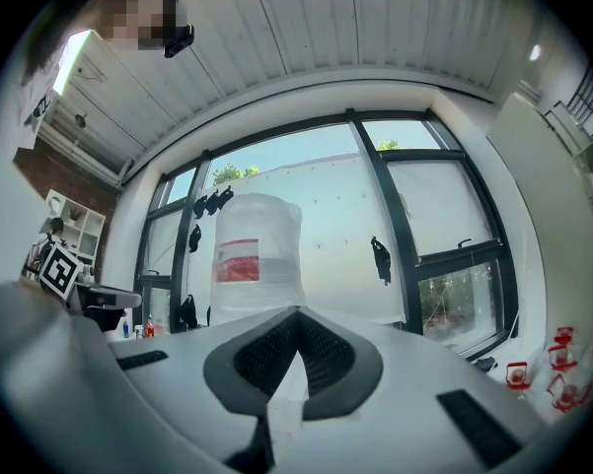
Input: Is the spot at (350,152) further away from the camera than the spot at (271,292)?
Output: Yes.
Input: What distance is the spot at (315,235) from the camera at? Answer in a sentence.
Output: From the lens, the spot at (315,235) is about 98.0 cm away.
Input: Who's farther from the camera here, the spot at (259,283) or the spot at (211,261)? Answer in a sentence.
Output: In terms of distance to the camera, between the spot at (259,283) and the spot at (211,261) the larger belongs to the spot at (211,261).
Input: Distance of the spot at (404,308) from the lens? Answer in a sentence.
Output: The camera depth at the spot at (404,308) is 68.5 cm.
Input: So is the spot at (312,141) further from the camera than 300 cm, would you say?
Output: No.
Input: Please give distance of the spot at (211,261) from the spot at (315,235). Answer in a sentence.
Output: The estimated distance from the spot at (315,235) to the spot at (211,261) is 87.0 cm.
